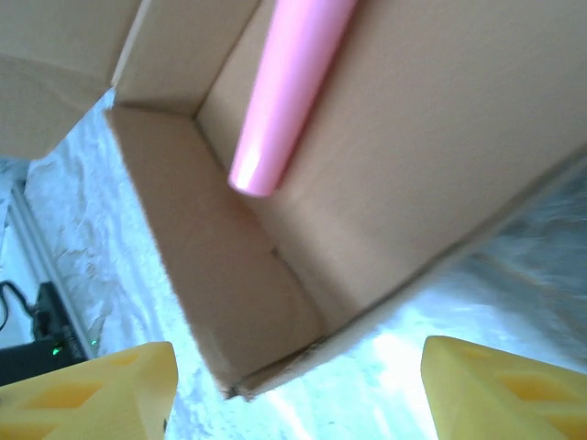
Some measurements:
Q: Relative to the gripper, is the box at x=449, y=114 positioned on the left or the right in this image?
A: right
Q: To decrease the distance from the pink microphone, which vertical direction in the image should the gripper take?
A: up
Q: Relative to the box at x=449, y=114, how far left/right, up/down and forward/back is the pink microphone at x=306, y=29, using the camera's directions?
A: left by 50 millimetres / up by 30 millimetres / forward by 1 millimetre
